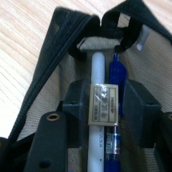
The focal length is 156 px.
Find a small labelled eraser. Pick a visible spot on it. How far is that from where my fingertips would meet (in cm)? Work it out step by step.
Where the fingertips would meet: pixel (101, 94), depth ≈ 11.2 cm
Small labelled eraser: pixel (103, 105), depth ≈ 9.8 cm
Forward = object depth - fingertip depth = 9.8 - 11.2 = -1.4 cm
Right of the fingertips ≈ 0.0 cm
Down from the fingertips ≈ 0.6 cm
Straight-line distance = √(forward² + right² + down²) = √((-1.4)² + 0.0² + 0.6²) = 1.5 cm
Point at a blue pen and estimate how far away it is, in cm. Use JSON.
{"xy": [117, 77], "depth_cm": 12.7}
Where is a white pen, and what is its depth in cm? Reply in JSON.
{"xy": [97, 75], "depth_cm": 12.4}
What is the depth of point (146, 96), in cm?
7.9
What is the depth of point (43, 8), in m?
0.185
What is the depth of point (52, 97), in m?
0.148
